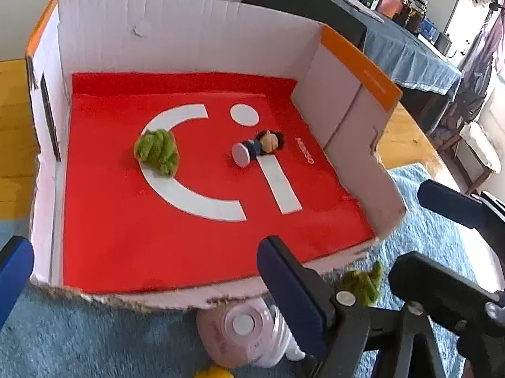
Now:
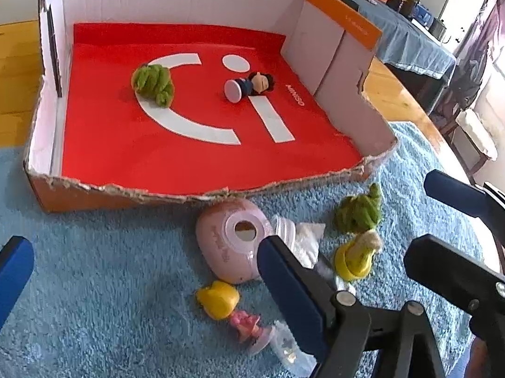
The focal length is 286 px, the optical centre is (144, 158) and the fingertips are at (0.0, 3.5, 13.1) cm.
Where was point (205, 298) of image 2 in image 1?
out of view
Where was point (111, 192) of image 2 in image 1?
[113, 304]
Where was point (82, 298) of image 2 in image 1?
out of view
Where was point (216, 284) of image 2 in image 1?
[213, 369]
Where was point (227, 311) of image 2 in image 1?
out of view
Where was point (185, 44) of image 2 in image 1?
[192, 93]
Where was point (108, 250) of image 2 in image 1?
[110, 336]
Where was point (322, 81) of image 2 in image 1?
[334, 135]
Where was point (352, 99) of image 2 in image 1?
[363, 159]
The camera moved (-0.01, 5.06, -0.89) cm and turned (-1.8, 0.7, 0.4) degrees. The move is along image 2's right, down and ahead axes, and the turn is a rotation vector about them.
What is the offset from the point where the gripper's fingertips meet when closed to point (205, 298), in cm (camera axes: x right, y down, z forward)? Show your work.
Match in image 1: out of view, so can't triangulate
Depth ≈ 13.8 cm
Right of the camera ≈ 3.2 cm
Down from the camera ≈ 7.6 cm
From the fingertips = (right, down, depth) − fingertips = (3.2, 7.6, 13.8) − (0.0, 3.5, 13.1) = (3.2, 4.1, 0.7) cm
Between the fingers? no
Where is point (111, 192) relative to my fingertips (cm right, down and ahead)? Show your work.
Match in image 1: (113, 304)
Lens distortion: too large to triangulate
Depth ≈ 13.8 cm
Right of the camera = (x − centre x) × depth ÷ focal length = (111 − 144) × 13.8 ÷ 286 = -1.6 cm
Down from the camera = (y − centre y) × depth ÷ focal length = (192 − 158) × 13.8 ÷ 286 = 1.6 cm
From the fingertips = (right, down, depth) − fingertips = (-1.6, 1.6, 13.8) − (0.0, 3.5, 13.1) = (-1.6, -1.9, 0.7) cm
Between the fingers? maybe
